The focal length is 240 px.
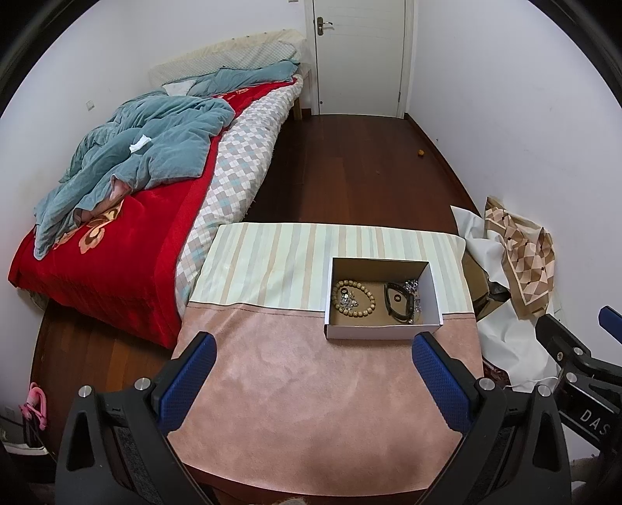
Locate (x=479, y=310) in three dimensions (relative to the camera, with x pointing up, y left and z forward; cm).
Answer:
(-17.9, -63.7, 73.9)

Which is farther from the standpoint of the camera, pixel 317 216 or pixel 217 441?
pixel 317 216

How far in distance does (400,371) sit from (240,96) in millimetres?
1577

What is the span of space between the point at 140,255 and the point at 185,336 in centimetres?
22.1

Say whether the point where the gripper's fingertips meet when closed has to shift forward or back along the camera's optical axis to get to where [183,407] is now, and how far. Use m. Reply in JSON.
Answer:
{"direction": "back", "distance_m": 0.060}

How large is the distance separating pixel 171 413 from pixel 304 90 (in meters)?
2.45

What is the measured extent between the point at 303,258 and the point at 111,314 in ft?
2.03

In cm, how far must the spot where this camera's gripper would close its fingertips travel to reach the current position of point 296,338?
28.0

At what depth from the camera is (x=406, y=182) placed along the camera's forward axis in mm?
1360

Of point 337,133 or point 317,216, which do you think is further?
point 337,133

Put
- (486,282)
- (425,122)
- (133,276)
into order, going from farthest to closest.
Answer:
(425,122), (486,282), (133,276)

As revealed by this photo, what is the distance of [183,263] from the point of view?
45.3 centimetres

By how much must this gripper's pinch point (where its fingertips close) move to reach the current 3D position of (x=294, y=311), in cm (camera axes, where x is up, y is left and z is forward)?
(-5.1, 3.2, 29.2)

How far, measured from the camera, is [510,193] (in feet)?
2.53

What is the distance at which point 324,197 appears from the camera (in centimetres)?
128.9

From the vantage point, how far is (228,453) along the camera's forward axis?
10.77 inches

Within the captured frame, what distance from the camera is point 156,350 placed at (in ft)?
2.65

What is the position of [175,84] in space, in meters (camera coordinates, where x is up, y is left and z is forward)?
(1.637, 1.250, 1.440)

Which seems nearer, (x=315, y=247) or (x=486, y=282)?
(x=315, y=247)

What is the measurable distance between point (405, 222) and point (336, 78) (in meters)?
1.63

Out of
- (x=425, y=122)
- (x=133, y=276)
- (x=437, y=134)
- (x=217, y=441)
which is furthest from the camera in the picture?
(x=425, y=122)

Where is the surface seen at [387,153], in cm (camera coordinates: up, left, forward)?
(81.7, -55.0, 157.3)

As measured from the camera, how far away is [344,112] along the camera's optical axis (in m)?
2.04

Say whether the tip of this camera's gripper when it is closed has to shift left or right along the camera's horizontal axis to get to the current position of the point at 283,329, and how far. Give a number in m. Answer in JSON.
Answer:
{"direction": "left", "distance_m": 0.050}

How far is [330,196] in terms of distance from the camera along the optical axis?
4.222ft

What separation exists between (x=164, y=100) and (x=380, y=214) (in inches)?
48.75

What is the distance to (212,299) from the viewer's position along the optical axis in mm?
439
